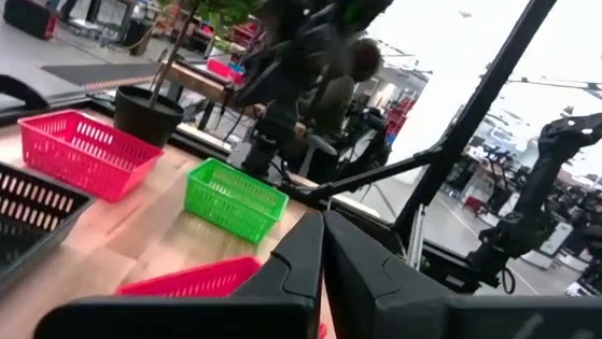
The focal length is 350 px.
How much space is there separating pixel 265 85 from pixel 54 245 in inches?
12.50

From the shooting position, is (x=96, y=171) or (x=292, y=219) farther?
(x=292, y=219)

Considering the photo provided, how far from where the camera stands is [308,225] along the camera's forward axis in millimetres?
90

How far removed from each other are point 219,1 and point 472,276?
808mm

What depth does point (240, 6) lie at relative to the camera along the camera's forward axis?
54.7cm

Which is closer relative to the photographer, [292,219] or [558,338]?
[558,338]

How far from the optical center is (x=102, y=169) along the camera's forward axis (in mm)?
449

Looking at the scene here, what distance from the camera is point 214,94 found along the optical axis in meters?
1.762

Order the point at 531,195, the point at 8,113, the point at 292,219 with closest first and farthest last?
1. the point at 8,113
2. the point at 292,219
3. the point at 531,195

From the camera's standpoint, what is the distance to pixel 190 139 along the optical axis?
2.595ft

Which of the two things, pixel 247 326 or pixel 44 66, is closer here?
pixel 247 326

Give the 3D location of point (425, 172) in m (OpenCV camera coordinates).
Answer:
(0.280, 0.007, 0.786)

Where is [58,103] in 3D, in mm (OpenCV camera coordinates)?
(-446, -121, 627)

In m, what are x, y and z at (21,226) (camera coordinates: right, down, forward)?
(-0.285, 0.058, 0.347)

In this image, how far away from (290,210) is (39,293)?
46.7cm

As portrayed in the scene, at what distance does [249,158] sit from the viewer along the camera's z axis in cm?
76.2

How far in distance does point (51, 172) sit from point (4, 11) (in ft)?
17.090

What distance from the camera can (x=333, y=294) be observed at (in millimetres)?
85

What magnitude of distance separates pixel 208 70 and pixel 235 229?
1578 millimetres

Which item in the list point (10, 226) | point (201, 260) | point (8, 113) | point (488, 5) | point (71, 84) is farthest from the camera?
point (488, 5)

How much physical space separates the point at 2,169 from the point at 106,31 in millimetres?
5843

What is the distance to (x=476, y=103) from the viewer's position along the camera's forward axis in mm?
724

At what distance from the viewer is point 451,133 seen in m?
0.747
